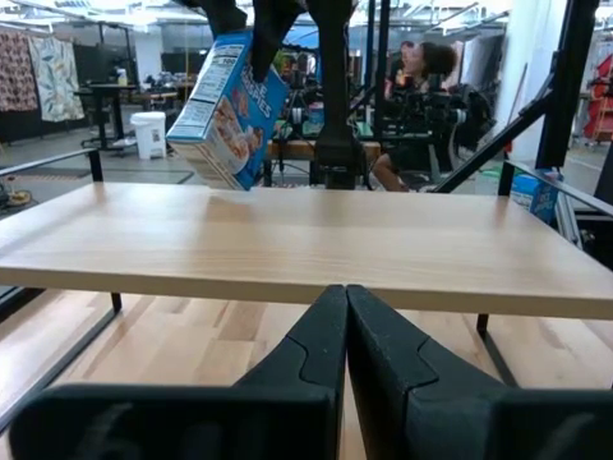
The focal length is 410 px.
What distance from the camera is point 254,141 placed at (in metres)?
0.38

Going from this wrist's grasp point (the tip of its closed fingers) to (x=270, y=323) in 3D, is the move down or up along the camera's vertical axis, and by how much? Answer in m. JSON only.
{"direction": "down", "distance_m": 0.082}

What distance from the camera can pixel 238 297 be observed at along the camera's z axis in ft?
0.74

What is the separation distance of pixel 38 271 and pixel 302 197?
0.705ft

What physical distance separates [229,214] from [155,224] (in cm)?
5.7

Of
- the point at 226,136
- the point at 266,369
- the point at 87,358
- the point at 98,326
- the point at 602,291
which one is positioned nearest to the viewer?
the point at 266,369

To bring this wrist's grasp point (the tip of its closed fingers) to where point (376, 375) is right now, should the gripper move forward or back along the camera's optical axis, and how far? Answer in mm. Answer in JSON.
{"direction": "back", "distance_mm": 35}

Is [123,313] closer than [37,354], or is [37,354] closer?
[37,354]

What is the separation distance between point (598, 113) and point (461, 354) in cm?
494.2

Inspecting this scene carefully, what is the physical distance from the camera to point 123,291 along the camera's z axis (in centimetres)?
23.2

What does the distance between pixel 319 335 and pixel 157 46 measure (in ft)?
15.88

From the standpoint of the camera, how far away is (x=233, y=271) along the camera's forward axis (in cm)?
23.3

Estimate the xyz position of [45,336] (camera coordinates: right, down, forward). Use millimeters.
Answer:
(-268, 109, 423)

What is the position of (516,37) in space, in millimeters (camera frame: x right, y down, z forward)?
(1788, -1638, 3481)

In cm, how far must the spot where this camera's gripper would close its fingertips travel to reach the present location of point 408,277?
12.5

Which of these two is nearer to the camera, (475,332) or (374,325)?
(374,325)

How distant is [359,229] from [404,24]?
3485 mm

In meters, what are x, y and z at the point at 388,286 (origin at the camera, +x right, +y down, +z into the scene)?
(0.043, 0.030, 0.217)

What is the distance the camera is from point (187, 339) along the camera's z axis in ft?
1.39

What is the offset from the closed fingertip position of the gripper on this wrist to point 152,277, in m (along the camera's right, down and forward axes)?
(-0.096, 0.006, 0.119)

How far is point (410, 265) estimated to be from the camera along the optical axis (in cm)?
24.3

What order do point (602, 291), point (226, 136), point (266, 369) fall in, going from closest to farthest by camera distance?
point (266, 369), point (602, 291), point (226, 136)

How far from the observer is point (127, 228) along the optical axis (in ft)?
0.98

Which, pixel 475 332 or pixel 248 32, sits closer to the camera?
pixel 248 32

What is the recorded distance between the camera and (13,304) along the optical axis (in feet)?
1.53

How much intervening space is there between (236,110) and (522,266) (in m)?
0.25

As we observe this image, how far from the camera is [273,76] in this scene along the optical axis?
0.40 meters
